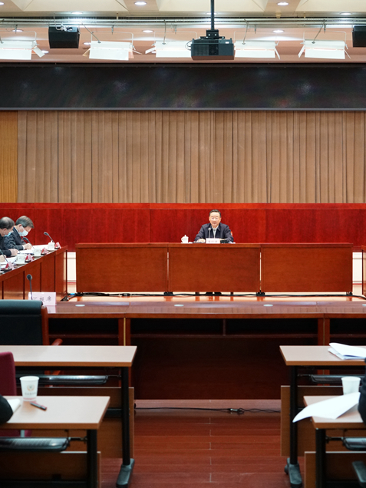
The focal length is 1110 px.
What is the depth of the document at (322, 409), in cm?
444.6
